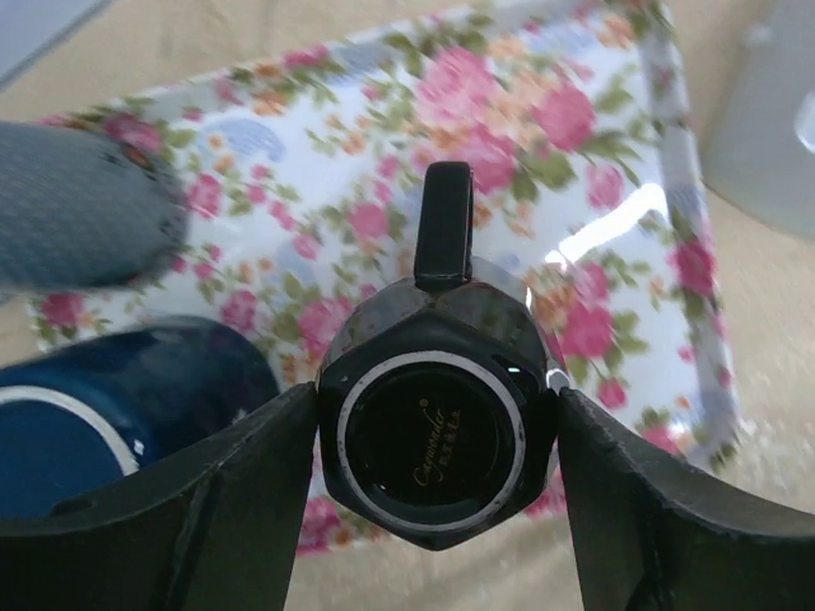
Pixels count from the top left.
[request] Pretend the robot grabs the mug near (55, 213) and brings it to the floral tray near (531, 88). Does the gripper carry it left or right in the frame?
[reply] right
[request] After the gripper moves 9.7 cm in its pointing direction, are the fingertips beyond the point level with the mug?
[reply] yes
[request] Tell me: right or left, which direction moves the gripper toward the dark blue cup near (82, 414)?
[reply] left
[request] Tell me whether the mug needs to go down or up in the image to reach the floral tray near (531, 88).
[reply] up
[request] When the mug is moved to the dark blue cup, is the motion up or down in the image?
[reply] down
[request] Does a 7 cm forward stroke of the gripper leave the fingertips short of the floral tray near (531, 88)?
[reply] yes
